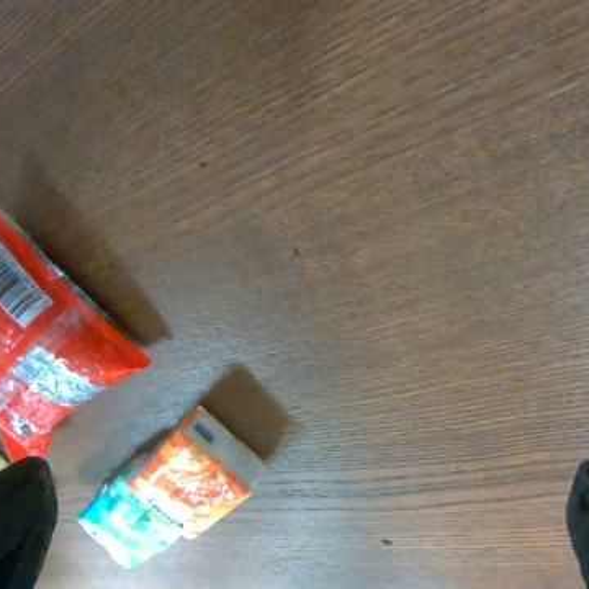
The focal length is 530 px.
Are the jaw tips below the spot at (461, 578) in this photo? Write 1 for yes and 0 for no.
0
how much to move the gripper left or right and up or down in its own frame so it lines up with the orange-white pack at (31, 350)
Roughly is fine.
15cm left, then 7cm down
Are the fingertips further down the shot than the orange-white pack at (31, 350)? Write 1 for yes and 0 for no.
1
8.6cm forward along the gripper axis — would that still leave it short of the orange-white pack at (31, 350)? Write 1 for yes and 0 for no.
1
